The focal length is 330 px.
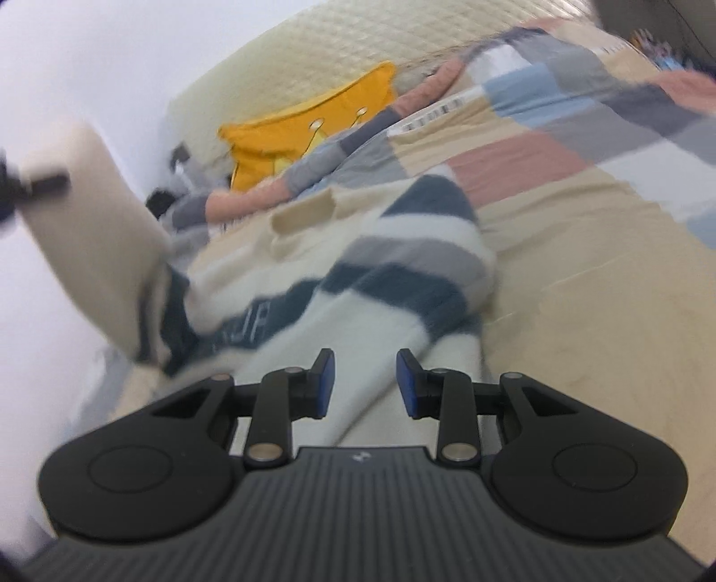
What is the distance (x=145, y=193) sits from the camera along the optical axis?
1454 millimetres

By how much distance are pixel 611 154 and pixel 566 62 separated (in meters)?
0.392

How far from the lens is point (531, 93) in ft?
1.860

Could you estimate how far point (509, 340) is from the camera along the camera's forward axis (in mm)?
231

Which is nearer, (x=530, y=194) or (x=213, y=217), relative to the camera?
(x=530, y=194)

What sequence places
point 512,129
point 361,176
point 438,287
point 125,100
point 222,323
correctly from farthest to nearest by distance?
1. point 125,100
2. point 361,176
3. point 512,129
4. point 222,323
5. point 438,287

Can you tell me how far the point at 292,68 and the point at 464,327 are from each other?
117.1 centimetres

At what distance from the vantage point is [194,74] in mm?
1101

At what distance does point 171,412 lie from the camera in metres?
0.070

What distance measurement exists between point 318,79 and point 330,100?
0.496ft

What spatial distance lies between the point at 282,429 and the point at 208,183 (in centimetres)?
147.5

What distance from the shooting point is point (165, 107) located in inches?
46.58

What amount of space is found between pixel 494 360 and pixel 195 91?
141.4 cm

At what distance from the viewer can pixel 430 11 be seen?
0.870 meters

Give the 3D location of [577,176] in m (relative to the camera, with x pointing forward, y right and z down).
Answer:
(0.349, 0.273, -0.129)

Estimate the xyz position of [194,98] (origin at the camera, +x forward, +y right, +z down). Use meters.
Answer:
(1.095, -0.692, -0.731)

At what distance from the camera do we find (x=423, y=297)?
0.237 metres

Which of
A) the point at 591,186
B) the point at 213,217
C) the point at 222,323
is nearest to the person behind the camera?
the point at 591,186

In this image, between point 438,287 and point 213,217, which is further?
point 213,217

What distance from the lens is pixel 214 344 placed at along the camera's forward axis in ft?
1.325

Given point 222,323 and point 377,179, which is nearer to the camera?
point 222,323

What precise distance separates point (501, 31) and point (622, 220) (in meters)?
1.044

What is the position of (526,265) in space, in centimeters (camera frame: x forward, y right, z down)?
(27.6, 14.8, -1.1)
